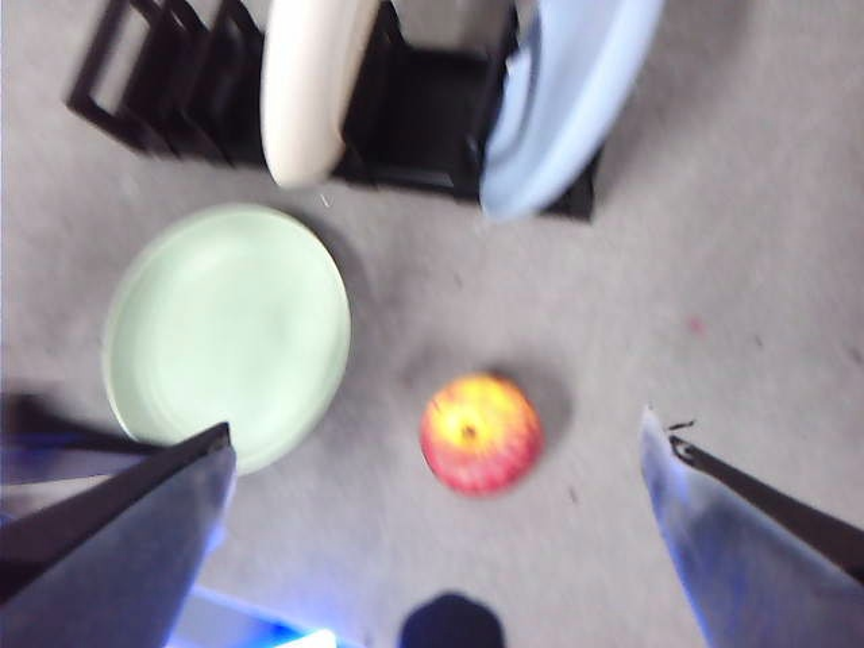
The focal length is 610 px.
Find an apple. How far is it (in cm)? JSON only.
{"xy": [482, 435], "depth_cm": 34.4}
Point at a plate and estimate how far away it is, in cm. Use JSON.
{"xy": [227, 331], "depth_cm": 47.0}
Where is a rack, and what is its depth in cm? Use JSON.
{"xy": [407, 122], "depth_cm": 46.2}
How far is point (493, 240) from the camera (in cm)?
43.3
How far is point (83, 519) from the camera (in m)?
0.086
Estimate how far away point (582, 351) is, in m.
0.400
